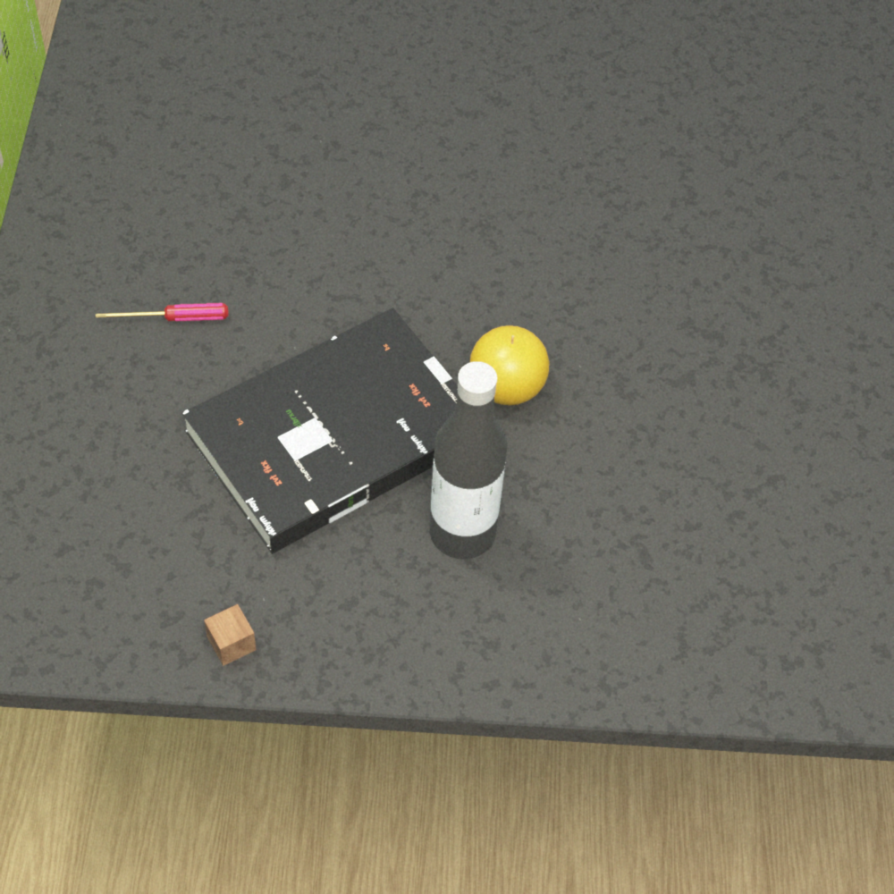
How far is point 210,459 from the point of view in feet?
4.891

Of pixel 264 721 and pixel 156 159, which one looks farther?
pixel 156 159

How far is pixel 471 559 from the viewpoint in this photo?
4.774ft

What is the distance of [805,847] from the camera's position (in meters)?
1.997

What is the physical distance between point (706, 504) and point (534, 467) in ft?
0.528

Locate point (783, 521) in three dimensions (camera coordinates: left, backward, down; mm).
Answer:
(-306, -1491, 68)

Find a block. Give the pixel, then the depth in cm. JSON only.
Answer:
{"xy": [230, 635], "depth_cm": 136.8}

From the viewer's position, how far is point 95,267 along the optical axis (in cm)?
162.3

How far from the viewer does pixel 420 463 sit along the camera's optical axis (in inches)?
58.60

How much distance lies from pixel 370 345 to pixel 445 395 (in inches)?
3.55

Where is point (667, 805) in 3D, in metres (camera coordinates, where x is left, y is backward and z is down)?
(-0.271, -2.020, 0.441)

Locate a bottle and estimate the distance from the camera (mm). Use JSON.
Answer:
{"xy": [468, 468], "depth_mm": 1337}

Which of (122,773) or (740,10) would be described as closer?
(740,10)

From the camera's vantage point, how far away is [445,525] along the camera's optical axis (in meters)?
1.417

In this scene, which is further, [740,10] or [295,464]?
[740,10]

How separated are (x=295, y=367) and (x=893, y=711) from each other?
2.015ft

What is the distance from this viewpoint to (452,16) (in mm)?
1848

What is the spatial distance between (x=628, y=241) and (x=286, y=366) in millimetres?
388

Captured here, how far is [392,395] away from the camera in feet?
4.972
